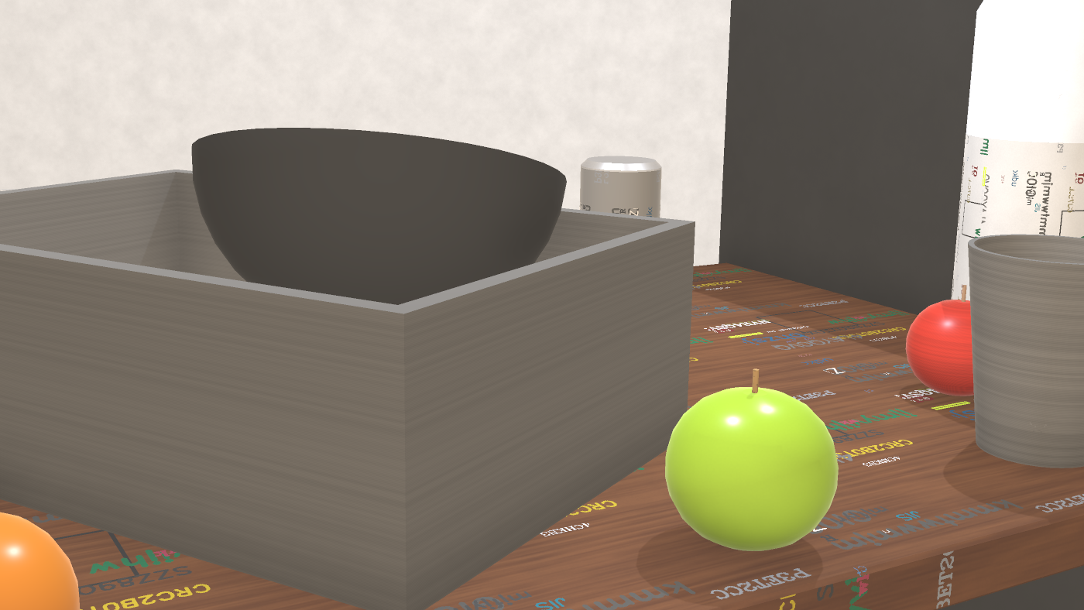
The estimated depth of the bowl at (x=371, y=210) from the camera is 56.6 centimetres.
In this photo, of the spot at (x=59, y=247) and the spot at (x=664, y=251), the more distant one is the spot at (x=59, y=247).
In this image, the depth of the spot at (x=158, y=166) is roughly 322.6 centimetres.
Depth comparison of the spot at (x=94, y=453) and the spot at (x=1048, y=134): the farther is the spot at (x=1048, y=134).
